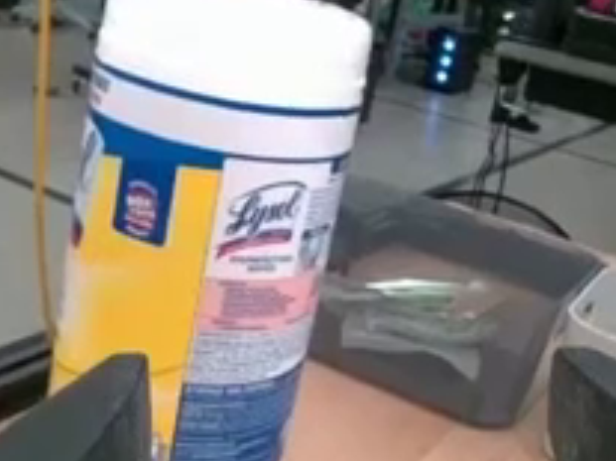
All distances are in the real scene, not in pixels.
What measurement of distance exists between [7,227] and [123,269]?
259.4 cm

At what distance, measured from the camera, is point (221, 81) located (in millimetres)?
334

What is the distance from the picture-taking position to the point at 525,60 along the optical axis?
1232 mm

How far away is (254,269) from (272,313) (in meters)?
0.022

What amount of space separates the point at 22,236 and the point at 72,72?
7.699 ft

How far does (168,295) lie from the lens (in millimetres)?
357

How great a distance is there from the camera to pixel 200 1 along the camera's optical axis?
33.7cm

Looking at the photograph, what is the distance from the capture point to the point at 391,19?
489.8 centimetres

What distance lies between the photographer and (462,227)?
1.936 feet

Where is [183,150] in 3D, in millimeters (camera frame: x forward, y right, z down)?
(341, -45, -29)

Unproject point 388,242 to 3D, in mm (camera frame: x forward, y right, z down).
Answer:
(579, 47, 7)

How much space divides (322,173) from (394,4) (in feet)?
15.326

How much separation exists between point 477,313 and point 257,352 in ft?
0.592

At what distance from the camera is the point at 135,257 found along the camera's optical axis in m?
0.357

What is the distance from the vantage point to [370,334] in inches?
21.57

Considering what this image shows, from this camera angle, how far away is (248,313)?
0.366 metres

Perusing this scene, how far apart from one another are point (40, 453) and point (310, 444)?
412mm

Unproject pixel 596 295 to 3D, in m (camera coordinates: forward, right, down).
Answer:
(0.568, 0.166, 0.038)
